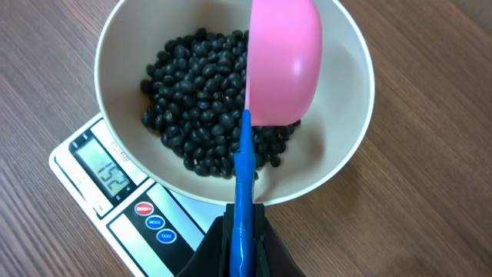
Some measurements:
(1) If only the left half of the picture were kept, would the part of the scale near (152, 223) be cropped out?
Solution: no
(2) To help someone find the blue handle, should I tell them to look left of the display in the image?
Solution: no
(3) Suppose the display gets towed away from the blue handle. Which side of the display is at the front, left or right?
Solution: left
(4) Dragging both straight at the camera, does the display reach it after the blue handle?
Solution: yes
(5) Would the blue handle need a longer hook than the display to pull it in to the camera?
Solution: no
